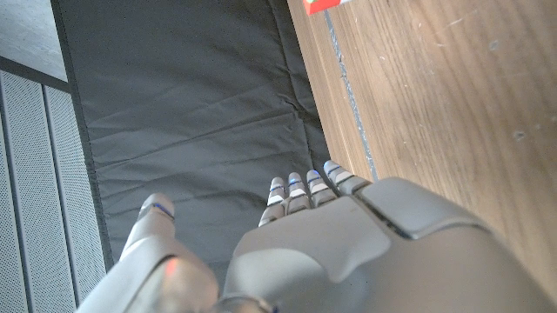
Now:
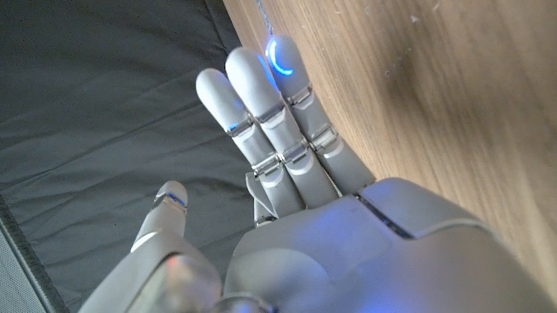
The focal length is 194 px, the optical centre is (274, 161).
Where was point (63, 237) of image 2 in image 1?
[127, 218]
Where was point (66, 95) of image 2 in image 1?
[153, 100]
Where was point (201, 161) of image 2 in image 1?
[248, 175]
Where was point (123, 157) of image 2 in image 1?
[183, 159]
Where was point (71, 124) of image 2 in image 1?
[151, 124]
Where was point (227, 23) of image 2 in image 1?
[295, 48]
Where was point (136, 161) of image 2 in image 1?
[192, 164]
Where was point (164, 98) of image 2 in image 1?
[225, 112]
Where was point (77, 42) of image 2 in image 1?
[169, 58]
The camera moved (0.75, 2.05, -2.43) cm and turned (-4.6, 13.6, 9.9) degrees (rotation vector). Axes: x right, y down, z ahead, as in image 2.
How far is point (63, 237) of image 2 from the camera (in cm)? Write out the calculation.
Match in image 1: (127, 218)
Lens distortion: small, but non-square pixels can throw off triangulation
Estimated depth: about 58.3 cm
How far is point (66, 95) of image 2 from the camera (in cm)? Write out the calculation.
Match in image 1: (153, 100)
Lens distortion: small
Without the rotation = (153, 100) rotated by (4.6, -13.6, -9.9) degrees = (58, 99)
Parallax in x = 58 - 66 = -8 px, too small to triangulate
Estimated depth: about 55.7 cm
